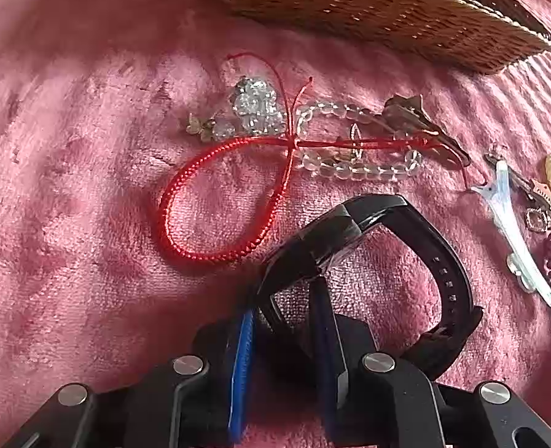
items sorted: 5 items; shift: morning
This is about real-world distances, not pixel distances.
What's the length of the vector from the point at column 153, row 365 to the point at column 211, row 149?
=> 0.084 meters
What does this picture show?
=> A dark gripper is at a black watch-like band on a pink cloth, with a red cord bracelet, a clear beaded bracelet and other small accessories nearby, and part of a woven basket at the top.
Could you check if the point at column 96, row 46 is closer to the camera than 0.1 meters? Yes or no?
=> no
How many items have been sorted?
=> 5 items have been sorted.
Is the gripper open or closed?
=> Partly open
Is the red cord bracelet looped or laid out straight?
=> Looped
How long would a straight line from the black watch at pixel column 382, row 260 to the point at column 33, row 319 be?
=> 0.128 meters
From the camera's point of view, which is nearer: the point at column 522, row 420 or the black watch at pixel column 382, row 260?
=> the point at column 522, row 420
